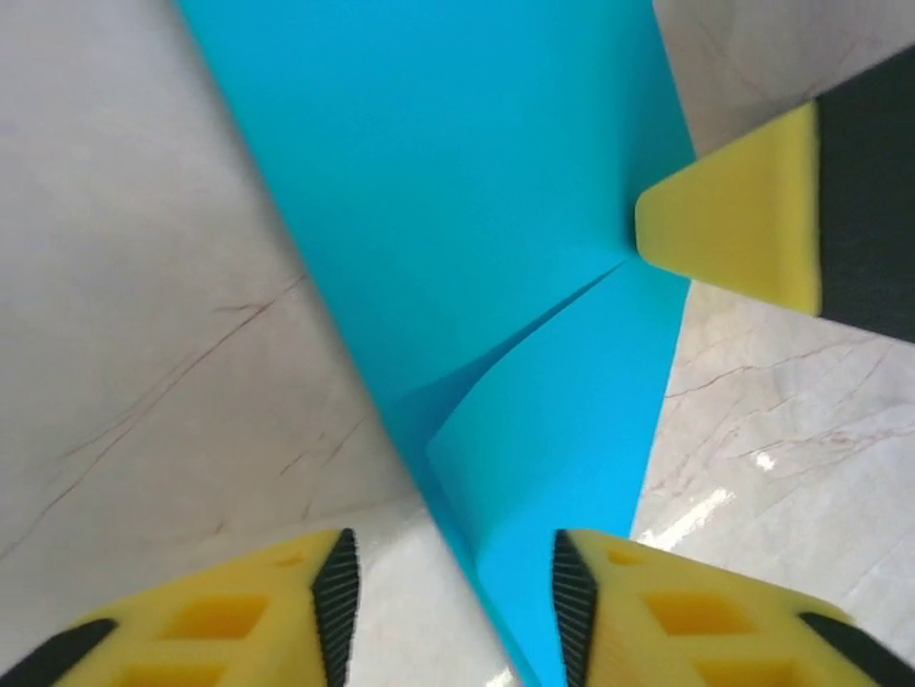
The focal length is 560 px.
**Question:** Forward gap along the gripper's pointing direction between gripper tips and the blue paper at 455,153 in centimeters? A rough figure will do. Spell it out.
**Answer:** Four centimetres

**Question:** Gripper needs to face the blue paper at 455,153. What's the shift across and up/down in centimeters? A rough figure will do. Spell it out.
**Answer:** Right zero centimetres, then up six centimetres

